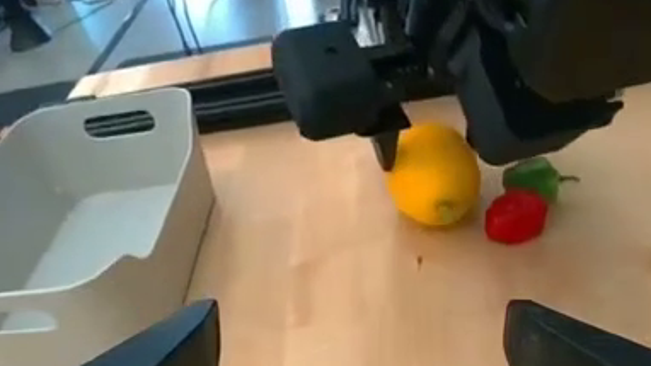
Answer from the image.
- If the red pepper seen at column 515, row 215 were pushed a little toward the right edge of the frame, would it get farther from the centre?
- Yes.
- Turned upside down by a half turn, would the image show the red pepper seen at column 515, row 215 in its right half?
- No.
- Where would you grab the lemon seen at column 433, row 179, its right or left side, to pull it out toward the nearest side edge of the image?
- Right.
